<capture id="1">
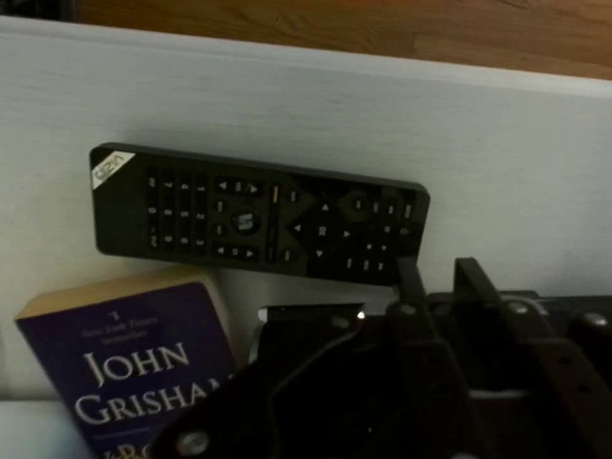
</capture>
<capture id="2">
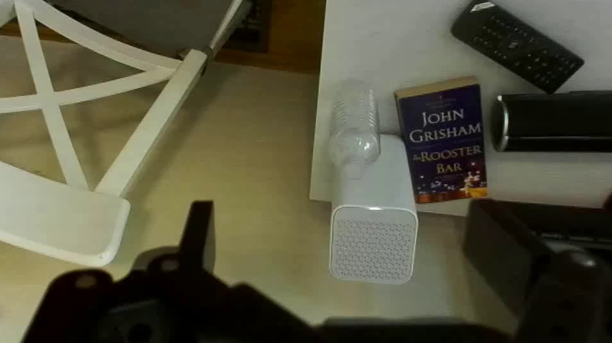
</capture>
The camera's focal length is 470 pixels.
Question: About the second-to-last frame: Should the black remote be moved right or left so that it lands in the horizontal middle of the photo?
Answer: right

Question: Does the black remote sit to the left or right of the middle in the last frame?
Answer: right

